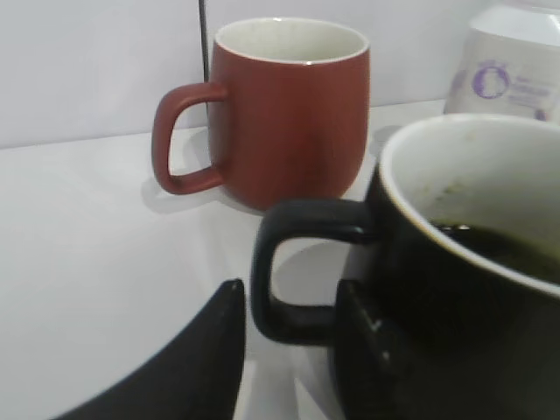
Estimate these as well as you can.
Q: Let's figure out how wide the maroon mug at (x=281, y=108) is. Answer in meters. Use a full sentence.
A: To fit around the maroon mug at (x=281, y=108), the fingers should spread 0.105 m.
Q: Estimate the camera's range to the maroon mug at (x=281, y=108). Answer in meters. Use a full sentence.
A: The distance between the lens and the maroon mug at (x=281, y=108) is 0.196 m.
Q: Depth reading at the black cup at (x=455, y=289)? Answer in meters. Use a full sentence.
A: The camera depth at the black cup at (x=455, y=289) is 0.090 m.
